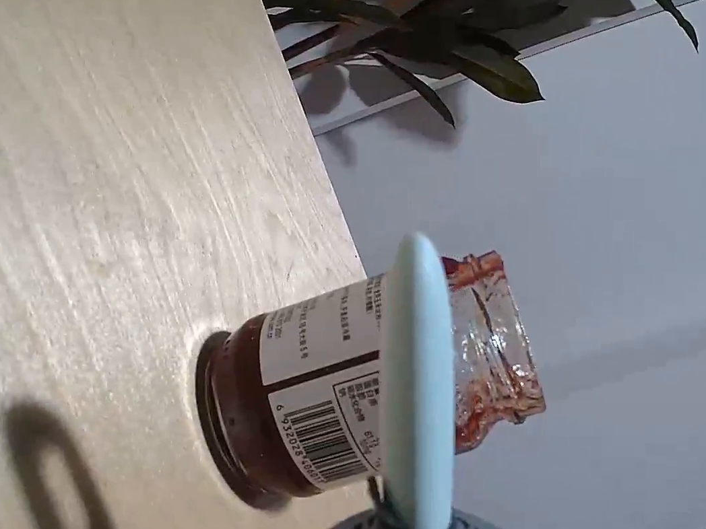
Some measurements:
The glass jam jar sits 17.4 cm from the camera.
